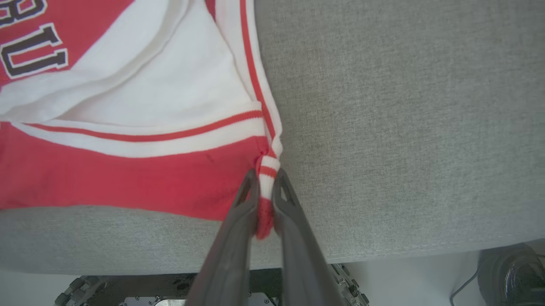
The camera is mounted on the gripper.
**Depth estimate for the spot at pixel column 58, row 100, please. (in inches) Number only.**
4.7

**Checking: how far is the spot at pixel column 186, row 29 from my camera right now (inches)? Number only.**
4.5

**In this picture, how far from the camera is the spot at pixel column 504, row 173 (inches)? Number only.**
4.5

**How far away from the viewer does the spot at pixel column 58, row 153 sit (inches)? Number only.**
4.9

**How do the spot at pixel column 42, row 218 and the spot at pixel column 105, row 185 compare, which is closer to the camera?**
spot at pixel column 105, row 185

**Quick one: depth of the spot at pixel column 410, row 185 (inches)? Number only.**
4.8

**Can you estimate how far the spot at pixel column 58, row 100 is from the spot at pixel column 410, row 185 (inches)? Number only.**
8.5

